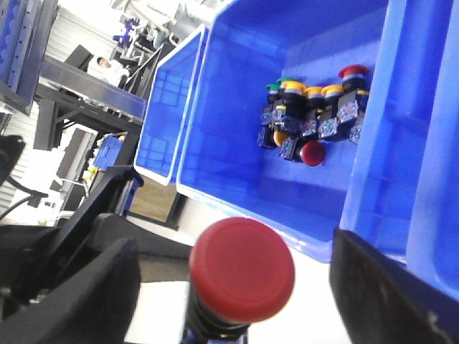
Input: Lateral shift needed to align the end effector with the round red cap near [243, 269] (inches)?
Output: 0.1 inches to the right
